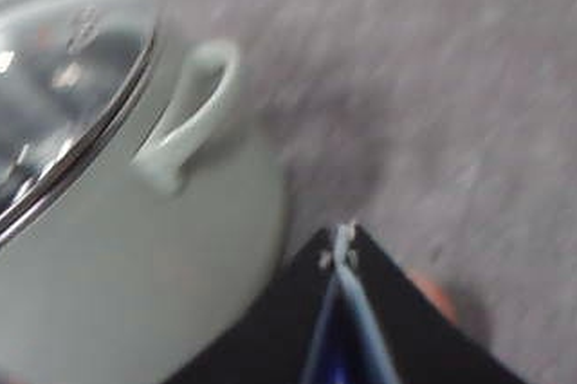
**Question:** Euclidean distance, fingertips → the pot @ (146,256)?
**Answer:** 213 mm

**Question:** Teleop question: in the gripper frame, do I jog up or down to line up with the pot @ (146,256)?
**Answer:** down

